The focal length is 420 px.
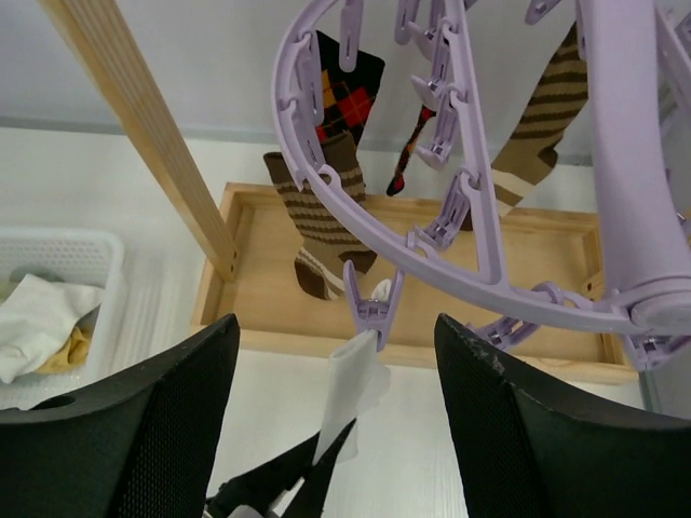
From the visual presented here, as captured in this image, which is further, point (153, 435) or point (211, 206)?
point (211, 206)

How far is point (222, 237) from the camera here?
546 mm

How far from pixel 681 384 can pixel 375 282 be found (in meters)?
0.429

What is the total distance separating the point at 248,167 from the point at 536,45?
46.1cm

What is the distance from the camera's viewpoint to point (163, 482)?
86 millimetres

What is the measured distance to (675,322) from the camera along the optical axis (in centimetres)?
17.2

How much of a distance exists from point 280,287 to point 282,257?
0.159ft

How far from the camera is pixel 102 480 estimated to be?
6.4 centimetres

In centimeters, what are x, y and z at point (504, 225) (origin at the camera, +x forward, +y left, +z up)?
(63.7, -24.1, 5.7)

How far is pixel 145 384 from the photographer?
0.084 m

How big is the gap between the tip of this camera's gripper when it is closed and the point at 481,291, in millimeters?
71

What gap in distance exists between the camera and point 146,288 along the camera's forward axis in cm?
61.7

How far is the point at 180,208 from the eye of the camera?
0.432 metres

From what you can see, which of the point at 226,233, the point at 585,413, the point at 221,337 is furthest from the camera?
the point at 226,233

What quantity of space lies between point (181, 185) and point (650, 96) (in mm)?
369

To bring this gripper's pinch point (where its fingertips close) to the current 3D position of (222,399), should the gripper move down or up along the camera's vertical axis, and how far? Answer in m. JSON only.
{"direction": "down", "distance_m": 0.022}

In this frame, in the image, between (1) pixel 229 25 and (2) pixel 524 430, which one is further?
(1) pixel 229 25

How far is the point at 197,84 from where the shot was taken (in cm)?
66.3

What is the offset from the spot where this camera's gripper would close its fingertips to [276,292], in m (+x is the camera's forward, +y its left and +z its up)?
(0.462, 0.095, -0.024)

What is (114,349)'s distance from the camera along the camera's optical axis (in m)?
0.579

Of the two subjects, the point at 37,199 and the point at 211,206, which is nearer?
the point at 211,206

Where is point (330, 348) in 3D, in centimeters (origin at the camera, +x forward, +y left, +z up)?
(53.3, 1.8, -10.8)

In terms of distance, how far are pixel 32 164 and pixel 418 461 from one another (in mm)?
771

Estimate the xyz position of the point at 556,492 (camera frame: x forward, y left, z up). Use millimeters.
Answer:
(67, -34, -37)

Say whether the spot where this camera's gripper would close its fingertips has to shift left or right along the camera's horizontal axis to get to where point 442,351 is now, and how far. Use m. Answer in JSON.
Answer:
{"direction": "right", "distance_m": 0.035}

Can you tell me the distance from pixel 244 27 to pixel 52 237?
0.375 m

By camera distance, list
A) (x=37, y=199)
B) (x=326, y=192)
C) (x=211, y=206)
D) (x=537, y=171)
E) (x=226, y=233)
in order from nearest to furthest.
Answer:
(x=326, y=192), (x=537, y=171), (x=211, y=206), (x=226, y=233), (x=37, y=199)
